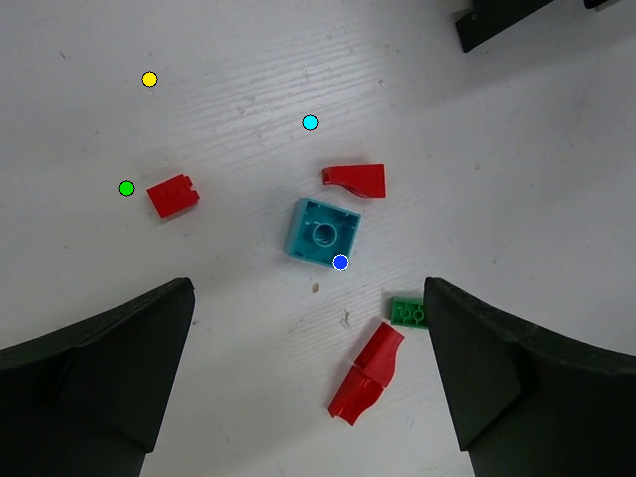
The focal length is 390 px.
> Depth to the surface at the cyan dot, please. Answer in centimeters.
about 21.9 centimetres
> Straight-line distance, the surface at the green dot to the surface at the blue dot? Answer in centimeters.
about 11.7 centimetres
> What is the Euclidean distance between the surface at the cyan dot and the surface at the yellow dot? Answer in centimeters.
about 8.6 centimetres
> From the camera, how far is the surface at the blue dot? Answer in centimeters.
about 21.0 centimetres
